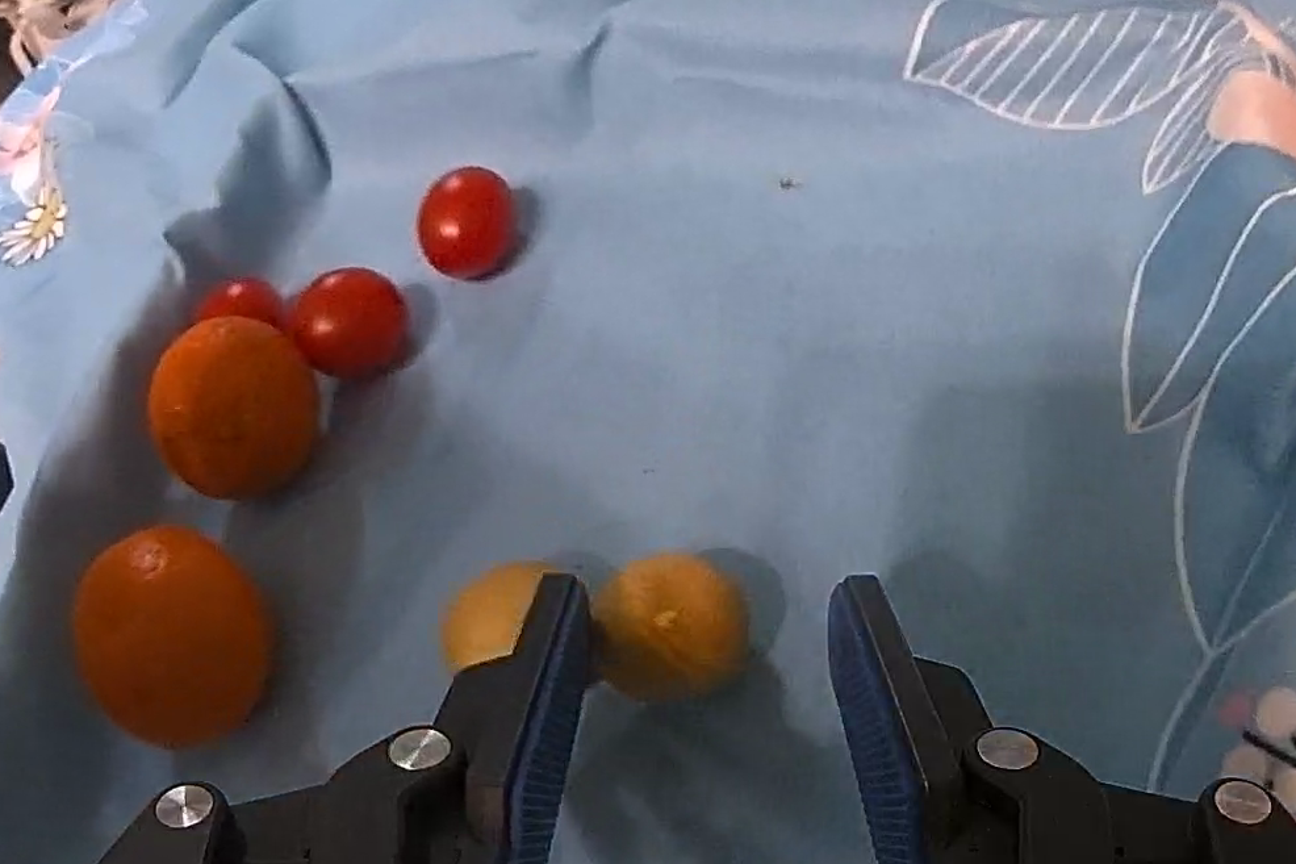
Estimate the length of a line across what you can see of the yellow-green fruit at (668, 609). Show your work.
True span ≈ 2.3 cm
Edges: (664, 552), (676, 697)
Apparent span = √((676 − 664)² + (697 − 552)²) = 145 px
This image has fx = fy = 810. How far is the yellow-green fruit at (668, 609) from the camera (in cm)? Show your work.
Depth = focal length × true span ÷ apparent span = 810 × 2.3 ÷ 145 = 12.8 cm
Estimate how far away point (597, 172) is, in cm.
21.1
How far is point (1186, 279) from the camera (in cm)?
15.3
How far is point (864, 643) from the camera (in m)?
0.101
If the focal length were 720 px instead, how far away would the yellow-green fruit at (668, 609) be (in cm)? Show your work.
Depth = focal length × true span ÷ apparent span = 720 × 2.3 ÷ 145 = 11.4 cm
